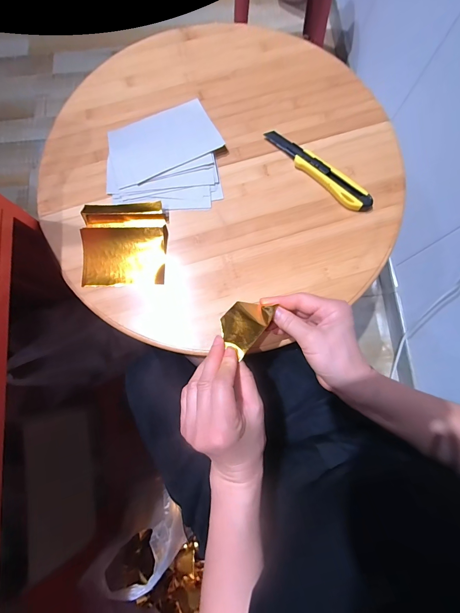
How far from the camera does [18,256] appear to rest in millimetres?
588

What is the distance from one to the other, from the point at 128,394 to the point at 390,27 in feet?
3.963

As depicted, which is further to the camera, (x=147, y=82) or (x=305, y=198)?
(x=147, y=82)

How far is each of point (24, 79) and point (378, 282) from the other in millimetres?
1521

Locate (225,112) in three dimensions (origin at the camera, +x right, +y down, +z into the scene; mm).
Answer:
(-8, -323, 485)

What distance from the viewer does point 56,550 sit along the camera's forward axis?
0.536m

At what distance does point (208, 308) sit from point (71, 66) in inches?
51.49

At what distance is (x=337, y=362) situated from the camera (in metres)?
0.297

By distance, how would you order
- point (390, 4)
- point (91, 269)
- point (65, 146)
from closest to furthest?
point (91, 269), point (65, 146), point (390, 4)

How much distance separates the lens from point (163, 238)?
0.436 meters

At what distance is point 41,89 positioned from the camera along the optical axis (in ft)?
3.629

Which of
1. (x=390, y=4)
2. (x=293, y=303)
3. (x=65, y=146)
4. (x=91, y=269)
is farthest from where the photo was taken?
(x=390, y=4)

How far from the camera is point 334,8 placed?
109.9 centimetres

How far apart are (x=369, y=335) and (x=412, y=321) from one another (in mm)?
132

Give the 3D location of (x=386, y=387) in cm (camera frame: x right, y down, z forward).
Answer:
(16.0, 8.3, 29.6)

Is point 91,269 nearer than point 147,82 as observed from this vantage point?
Yes

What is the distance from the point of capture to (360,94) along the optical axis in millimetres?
485

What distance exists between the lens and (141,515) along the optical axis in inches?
23.80

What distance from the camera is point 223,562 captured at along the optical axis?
28.8 centimetres

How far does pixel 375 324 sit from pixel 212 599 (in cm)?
84.1

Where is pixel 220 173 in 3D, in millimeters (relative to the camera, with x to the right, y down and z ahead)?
(-16, -211, 462)

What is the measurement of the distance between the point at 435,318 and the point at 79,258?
0.787 metres

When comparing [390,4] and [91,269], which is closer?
[91,269]
